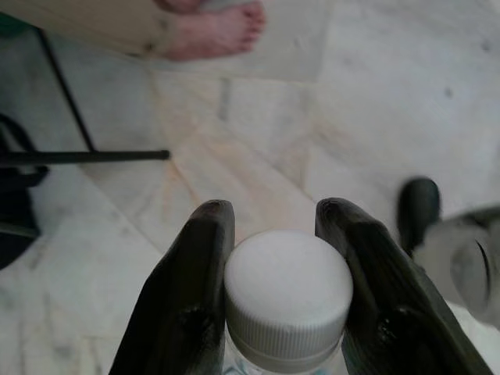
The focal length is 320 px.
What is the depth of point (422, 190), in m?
0.56
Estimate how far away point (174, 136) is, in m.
0.69
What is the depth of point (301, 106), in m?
0.62
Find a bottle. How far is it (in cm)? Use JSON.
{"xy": [289, 281], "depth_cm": 6.6}
